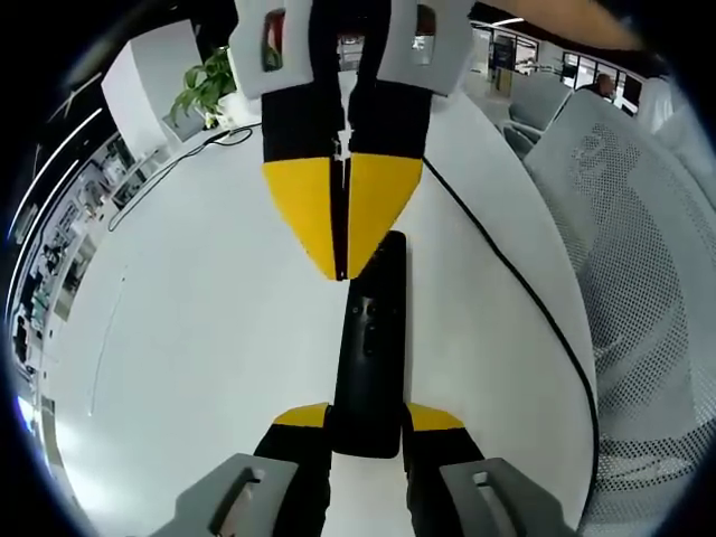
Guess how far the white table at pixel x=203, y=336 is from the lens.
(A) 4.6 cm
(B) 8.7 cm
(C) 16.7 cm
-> (C)
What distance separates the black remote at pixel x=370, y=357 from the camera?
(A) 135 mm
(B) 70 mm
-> (A)
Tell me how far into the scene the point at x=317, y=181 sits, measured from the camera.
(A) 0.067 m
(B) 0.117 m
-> (A)
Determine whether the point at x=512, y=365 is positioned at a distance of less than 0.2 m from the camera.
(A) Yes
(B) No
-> (A)
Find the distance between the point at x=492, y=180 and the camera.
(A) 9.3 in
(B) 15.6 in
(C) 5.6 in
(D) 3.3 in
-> (A)
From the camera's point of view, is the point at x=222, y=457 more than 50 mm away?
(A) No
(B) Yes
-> (B)
